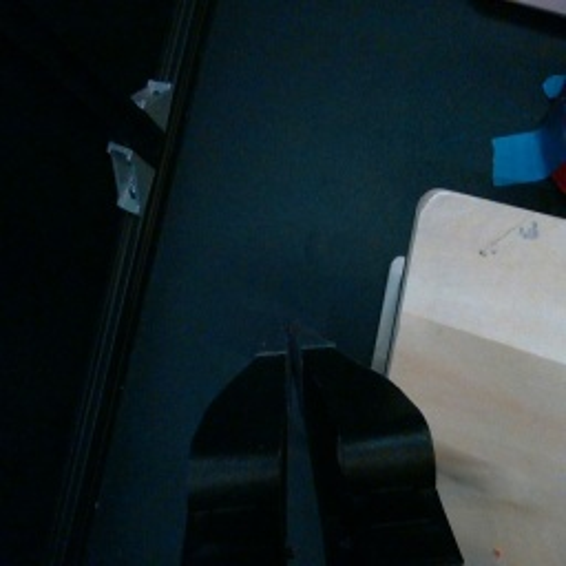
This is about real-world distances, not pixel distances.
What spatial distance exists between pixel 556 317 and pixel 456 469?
0.162 ft

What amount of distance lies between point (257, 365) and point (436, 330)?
0.203 feet

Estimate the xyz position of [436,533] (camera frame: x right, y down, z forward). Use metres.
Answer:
(0.029, 0.036, 0.065)

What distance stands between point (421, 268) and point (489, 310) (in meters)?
0.024

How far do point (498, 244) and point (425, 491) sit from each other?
75 millimetres

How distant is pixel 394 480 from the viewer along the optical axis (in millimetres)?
71

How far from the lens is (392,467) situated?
7.1 centimetres

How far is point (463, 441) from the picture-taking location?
0.377 ft

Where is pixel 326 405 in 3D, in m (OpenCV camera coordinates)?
(0.010, 0.022, 0.083)

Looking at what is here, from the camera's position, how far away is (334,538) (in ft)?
0.312

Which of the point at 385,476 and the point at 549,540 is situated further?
the point at 549,540

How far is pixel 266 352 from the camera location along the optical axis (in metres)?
0.115

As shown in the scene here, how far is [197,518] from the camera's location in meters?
0.069

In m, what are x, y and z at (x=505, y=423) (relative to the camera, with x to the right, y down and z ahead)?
(0.073, 0.034, 0.113)

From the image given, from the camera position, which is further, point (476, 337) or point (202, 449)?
point (476, 337)

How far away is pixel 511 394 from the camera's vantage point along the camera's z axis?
11.2 cm

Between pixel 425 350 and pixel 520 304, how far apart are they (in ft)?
0.106

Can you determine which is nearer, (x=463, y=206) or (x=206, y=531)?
(x=206, y=531)

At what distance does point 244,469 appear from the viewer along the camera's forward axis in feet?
0.230

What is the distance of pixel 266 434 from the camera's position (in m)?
0.074

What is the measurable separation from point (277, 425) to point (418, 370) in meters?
0.064
